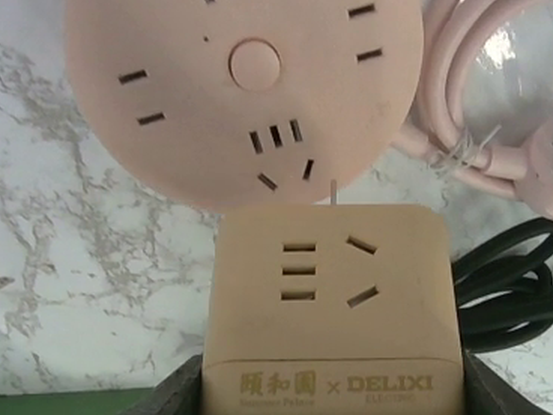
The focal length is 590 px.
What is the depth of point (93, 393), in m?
0.266
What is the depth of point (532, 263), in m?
0.252
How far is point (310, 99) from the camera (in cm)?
17.6
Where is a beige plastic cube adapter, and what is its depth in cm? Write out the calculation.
Position in the image: (332, 367)
Edge pixels: (206, 345), (459, 345)
Size in the image = 459 − 206 = 253 px
True size ≈ 5.4 cm
Depth = focal length × true size / size in the image = 590 × 5.4 / 253 = 12.6 cm
